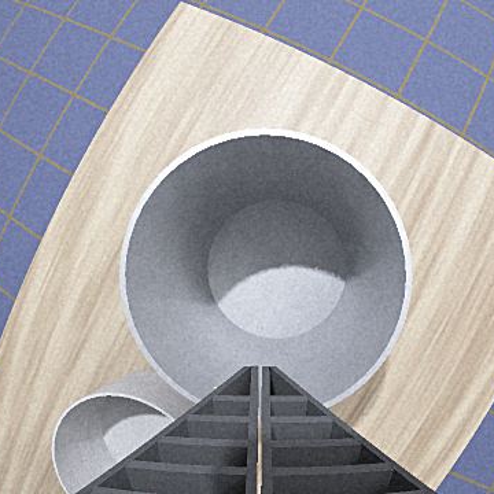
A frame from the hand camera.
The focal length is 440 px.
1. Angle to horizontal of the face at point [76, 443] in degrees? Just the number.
87
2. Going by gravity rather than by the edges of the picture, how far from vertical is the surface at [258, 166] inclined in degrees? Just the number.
3
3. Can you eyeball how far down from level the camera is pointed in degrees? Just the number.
83
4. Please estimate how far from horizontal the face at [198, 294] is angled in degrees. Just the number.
83
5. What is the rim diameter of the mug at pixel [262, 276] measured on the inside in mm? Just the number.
85
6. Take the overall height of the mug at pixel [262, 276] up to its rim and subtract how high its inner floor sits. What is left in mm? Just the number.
97
